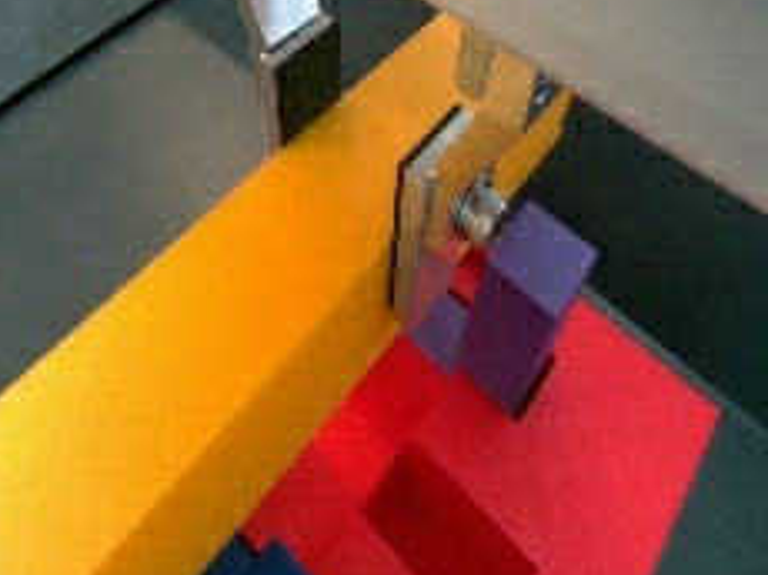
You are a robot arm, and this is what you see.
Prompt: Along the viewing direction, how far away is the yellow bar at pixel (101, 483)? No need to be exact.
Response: The camera is 9 centimetres from the yellow bar at pixel (101, 483).

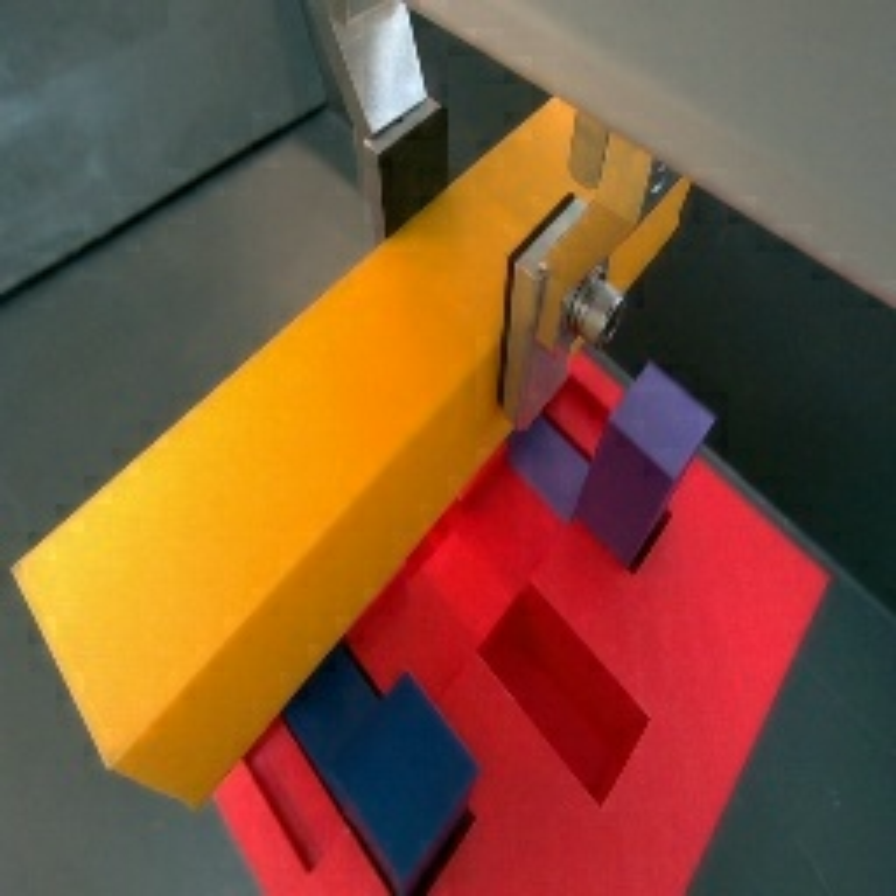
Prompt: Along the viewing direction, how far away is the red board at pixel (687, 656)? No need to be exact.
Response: The camera is 22 centimetres from the red board at pixel (687, 656).

